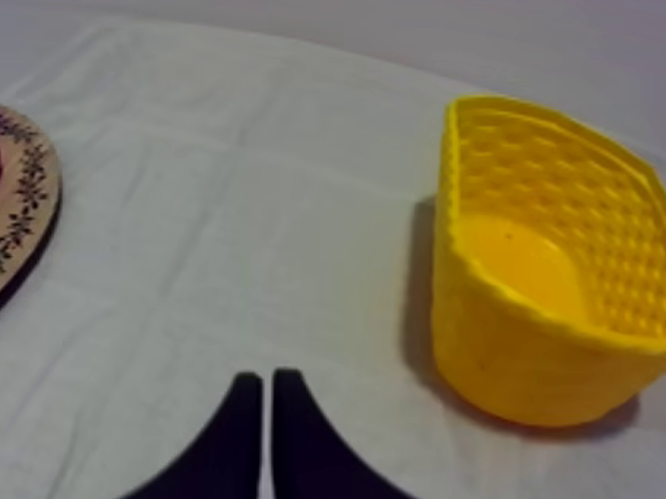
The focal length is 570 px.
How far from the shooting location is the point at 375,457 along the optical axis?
283mm

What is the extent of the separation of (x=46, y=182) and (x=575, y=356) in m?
0.348

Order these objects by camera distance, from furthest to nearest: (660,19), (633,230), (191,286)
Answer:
(660,19) → (633,230) → (191,286)

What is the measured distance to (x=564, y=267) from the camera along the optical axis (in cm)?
43.0

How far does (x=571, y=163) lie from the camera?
1.346ft

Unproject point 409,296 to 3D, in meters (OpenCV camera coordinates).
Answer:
(0.050, 0.031, 0.375)

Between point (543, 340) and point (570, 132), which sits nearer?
point (543, 340)

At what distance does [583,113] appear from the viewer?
0.608 m

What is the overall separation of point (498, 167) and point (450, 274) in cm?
17.2

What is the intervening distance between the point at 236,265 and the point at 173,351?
7.8 cm

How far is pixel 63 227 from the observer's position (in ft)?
1.150

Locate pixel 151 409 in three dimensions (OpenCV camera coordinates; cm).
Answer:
(-9.3, 8.3, 27.6)

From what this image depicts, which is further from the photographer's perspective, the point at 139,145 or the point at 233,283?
the point at 139,145

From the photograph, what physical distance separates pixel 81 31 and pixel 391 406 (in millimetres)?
521

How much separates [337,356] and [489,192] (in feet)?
0.633

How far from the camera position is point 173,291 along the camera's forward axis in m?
0.334

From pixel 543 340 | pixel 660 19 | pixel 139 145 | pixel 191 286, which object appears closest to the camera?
pixel 543 340

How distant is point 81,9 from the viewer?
60.4cm

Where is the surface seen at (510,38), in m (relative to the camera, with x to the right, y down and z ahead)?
(0.198, -0.232, 0.577)

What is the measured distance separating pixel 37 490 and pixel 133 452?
2.09 inches

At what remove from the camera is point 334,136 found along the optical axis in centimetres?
49.3

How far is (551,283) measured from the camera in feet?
1.360

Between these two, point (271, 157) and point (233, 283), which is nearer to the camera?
point (233, 283)
